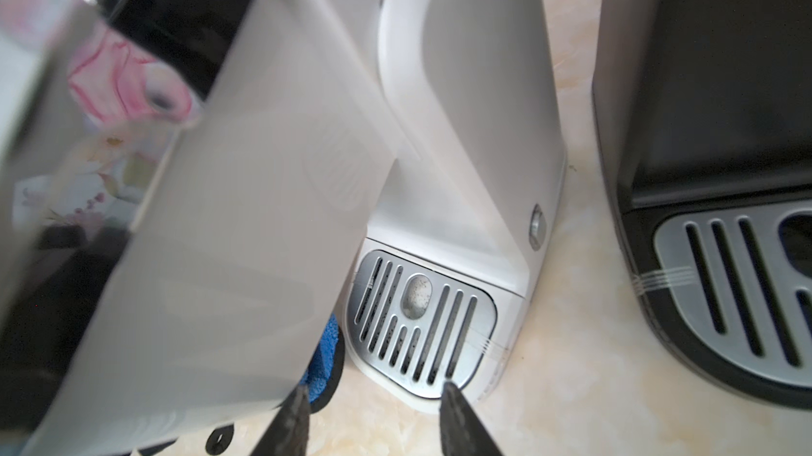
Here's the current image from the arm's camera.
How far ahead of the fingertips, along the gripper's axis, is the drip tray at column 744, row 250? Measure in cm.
6.4 cm in the pointing direction.

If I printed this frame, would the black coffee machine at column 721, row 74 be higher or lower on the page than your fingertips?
In the frame, the black coffee machine at column 721, row 74 appears higher than the fingertips.

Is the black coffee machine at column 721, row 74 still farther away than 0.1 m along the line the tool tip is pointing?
no

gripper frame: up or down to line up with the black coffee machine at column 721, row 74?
The gripper should go up.

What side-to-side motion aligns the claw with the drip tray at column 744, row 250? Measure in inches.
Around 6.5 in to the right.

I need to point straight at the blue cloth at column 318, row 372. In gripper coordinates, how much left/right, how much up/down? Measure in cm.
Move the gripper 3.6 cm to the left and 8.2 cm down.

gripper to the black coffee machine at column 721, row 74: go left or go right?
Right, no doubt.

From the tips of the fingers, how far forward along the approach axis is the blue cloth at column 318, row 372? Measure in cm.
8.0 cm or so.

